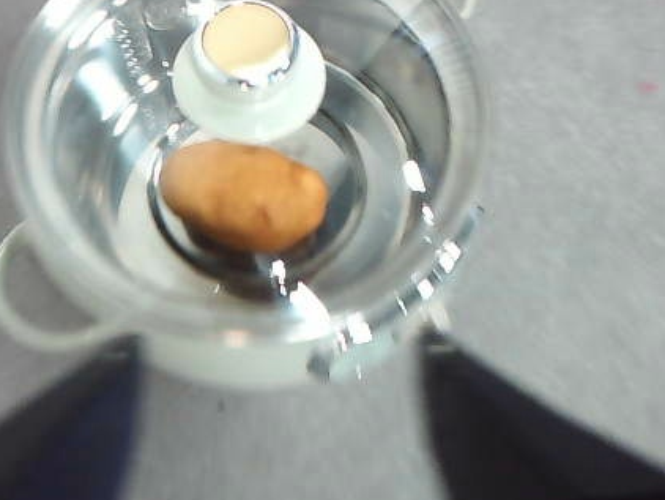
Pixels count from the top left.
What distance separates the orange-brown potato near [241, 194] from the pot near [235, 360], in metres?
0.095 m

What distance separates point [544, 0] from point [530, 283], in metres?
0.228 m

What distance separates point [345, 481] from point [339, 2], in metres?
0.281 m

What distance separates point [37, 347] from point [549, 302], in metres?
0.333 m

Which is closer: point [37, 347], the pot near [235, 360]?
The pot near [235, 360]

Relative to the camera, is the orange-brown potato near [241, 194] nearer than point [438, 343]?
Yes

